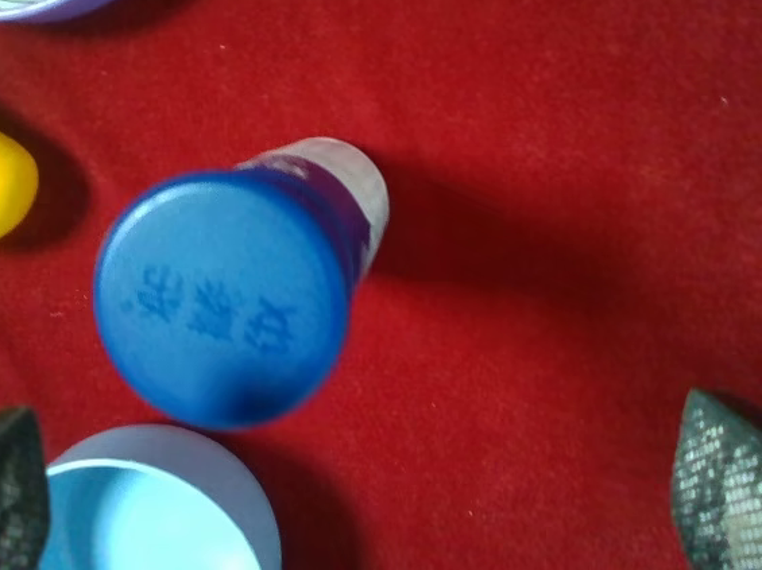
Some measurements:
<question>How wide does the blue cap measure? (Unit: centimeters) Digits only.</question>
<answer>4.8</answer>
